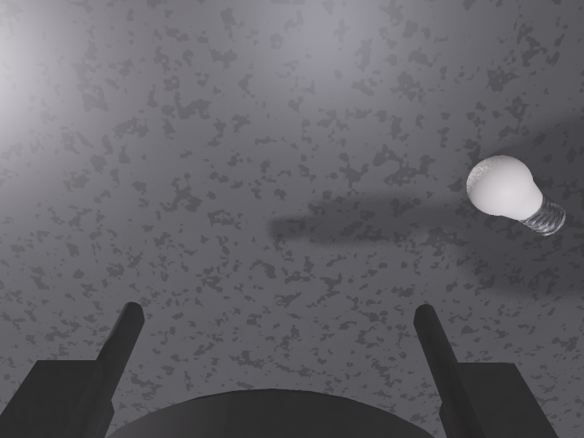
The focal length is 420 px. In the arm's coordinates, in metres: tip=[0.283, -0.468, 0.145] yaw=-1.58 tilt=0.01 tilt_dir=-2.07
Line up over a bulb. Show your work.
Bulb: pixel (513, 195)
Spot straight below the gripper: (281, 239)
Error right in the picture ≈ 0.083 m
Error up in the picture ≈ 0.034 m
Picture right, in the arm's axes = (cos(yaw), sin(yaw)) = (cos(-1.58), sin(-1.58)) = (-0.009, -1.000)
Picture up, in the arm's axes = (-sin(yaw), cos(yaw)) = (1.000, -0.009)
Move = error right × picture right + error up × picture up = 0.083 × (-0.009, -1.000) + 0.034 × (1.000, -0.009) = (0.033, -0.083) m
Goal = tip + move = (0.283, -0.468) + (0.033, -0.083) = (0.316, -0.551) m
Length of the move = √(0.033² + (-0.083)²) = 0.089 m
Lined up before moving (within 0.02 m)? 0.089 ≥ 0.02, so no
